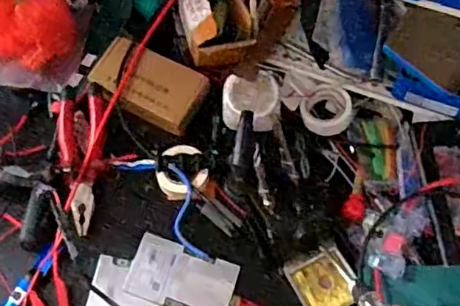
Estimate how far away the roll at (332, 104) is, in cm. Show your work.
Edge pixels: (299, 110), (354, 110)
True size: about 7.3 cm
Size in the image = 354 - 299 = 55 px
Focal length: about 550 px
Depth = focal length * true size / size in the image = 550 * 7.3 / 55 = 73.0 cm
